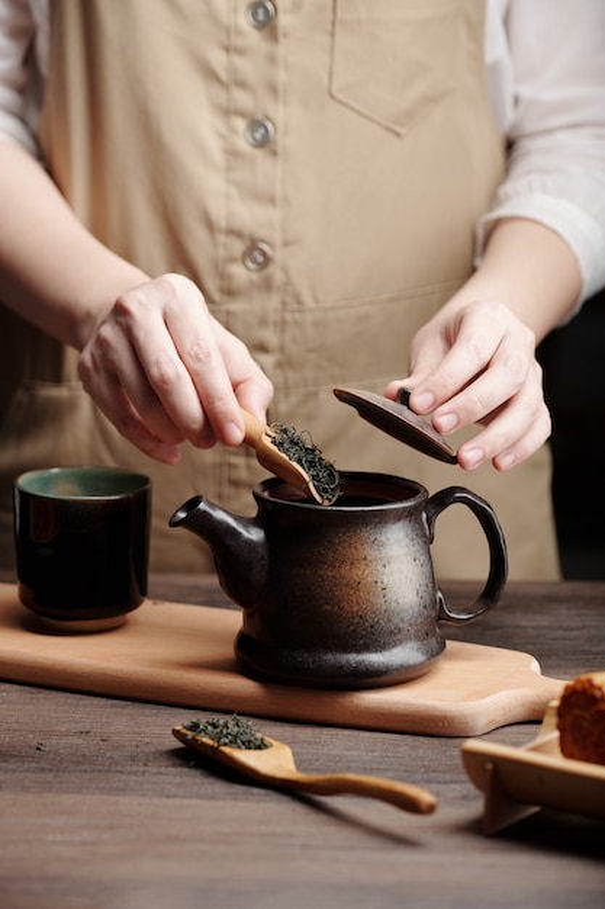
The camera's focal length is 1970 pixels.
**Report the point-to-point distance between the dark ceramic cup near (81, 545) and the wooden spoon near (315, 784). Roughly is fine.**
24cm.

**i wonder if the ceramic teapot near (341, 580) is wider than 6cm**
Yes.

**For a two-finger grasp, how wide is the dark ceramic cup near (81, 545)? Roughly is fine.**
7cm.

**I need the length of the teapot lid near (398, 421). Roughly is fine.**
7cm.

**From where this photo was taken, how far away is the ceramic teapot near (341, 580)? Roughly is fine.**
97cm.

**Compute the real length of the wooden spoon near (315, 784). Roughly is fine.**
12cm.

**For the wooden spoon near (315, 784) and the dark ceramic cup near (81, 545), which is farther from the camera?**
The dark ceramic cup.

